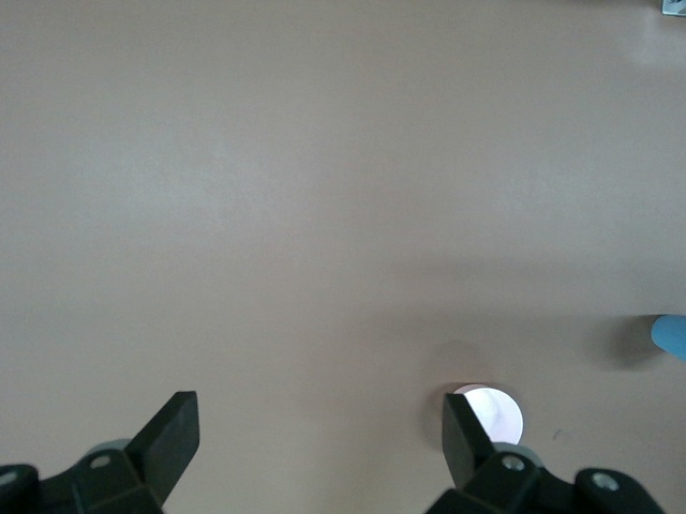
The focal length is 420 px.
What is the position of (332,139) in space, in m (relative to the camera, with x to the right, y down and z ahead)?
(-0.020, -0.178, 0.607)

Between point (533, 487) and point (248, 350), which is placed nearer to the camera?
point (533, 487)

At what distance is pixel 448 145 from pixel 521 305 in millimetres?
270

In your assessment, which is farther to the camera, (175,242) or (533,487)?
(175,242)

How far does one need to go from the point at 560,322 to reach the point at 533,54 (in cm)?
40.6

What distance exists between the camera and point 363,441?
65.6 cm

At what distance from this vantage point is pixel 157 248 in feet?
2.020

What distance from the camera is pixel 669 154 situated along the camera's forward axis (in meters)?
0.623

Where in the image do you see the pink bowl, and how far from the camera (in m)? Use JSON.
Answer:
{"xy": [495, 414], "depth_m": 0.646}

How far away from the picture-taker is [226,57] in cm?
59.0

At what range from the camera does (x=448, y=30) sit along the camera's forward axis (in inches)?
23.42

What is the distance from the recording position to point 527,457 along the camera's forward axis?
11.4 cm

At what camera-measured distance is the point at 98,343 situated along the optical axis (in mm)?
628

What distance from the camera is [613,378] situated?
0.656 metres

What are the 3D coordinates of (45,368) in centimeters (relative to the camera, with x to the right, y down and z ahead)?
(-46.0, 16.4, 62.9)

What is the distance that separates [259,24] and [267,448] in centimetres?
63.6

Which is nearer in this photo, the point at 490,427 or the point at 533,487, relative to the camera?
the point at 533,487

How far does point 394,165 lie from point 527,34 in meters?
0.269
